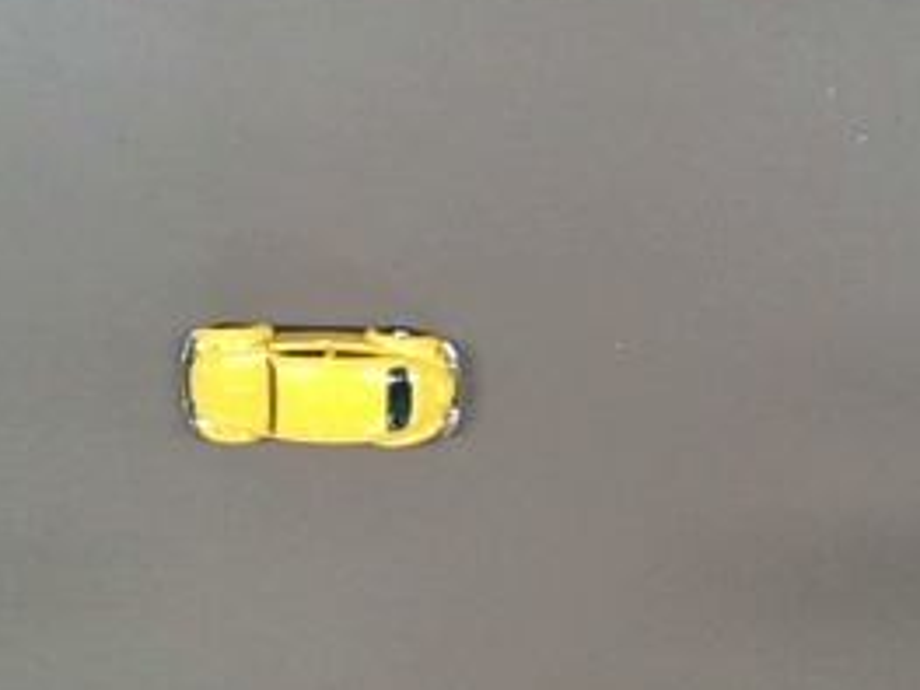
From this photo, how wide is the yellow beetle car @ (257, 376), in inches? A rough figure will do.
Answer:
2 in
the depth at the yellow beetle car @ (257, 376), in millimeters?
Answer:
528 mm
